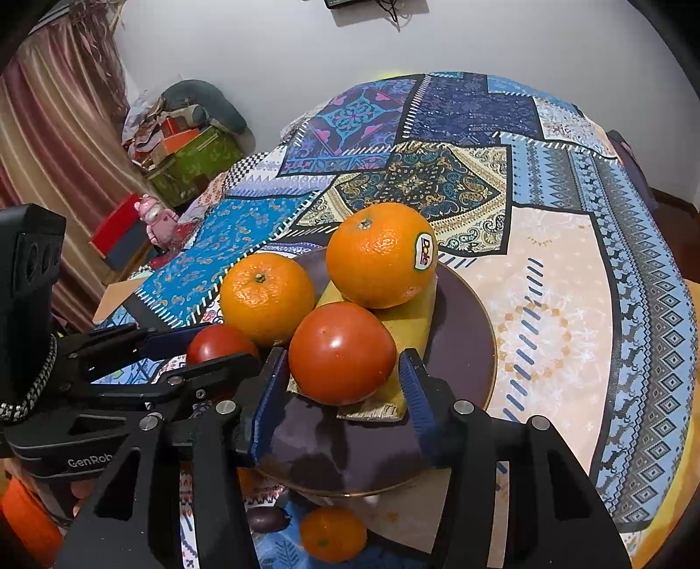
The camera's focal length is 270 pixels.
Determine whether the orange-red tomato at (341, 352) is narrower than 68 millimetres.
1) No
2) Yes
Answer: 2
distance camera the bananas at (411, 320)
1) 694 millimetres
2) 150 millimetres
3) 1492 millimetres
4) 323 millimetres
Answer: 2
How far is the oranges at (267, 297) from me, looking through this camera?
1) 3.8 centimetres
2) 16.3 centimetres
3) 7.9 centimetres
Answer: 2
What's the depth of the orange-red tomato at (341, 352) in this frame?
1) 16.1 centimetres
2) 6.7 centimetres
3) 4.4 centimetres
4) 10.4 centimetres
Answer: 4
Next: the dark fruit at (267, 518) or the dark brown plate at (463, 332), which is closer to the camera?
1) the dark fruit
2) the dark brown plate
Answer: 1
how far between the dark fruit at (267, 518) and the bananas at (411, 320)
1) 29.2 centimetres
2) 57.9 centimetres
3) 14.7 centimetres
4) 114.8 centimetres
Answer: 3
